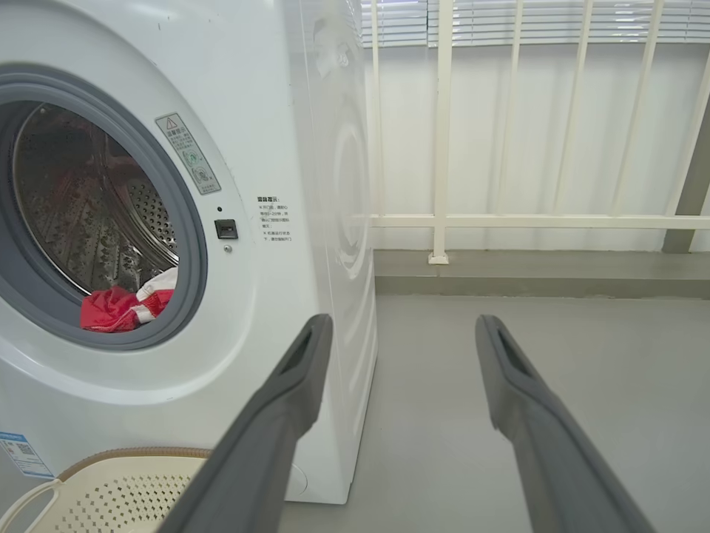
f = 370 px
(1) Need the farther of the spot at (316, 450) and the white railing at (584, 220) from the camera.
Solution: That's the white railing at (584, 220).
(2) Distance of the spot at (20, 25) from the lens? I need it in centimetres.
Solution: 34.9 cm or so.
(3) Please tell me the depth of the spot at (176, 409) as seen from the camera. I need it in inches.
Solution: Its depth is about 20.3 in.
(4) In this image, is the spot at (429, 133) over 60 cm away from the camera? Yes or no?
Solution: yes
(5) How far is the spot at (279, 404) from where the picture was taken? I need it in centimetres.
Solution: I'd estimate 7.3 cm.
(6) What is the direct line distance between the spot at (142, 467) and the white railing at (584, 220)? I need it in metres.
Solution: About 1.266 m.
